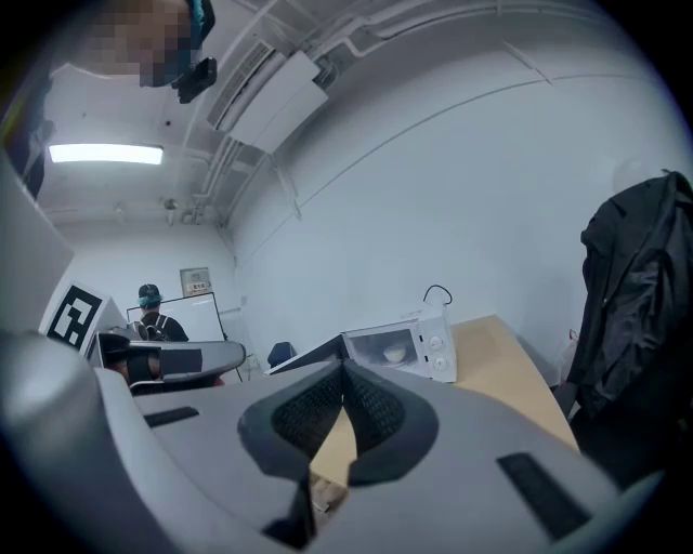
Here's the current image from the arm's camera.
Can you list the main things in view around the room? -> Microwave, table, dark jacket, whiteboard, ceiling light, people, gripper
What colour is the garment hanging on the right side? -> The garment on the right is black.
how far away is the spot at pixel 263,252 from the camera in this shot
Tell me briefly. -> 183.2 cm, roughly.
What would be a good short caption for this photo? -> Gripper's view of a microwave on a table
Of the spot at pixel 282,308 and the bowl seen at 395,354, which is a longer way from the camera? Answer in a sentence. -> The spot at pixel 282,308 is further.
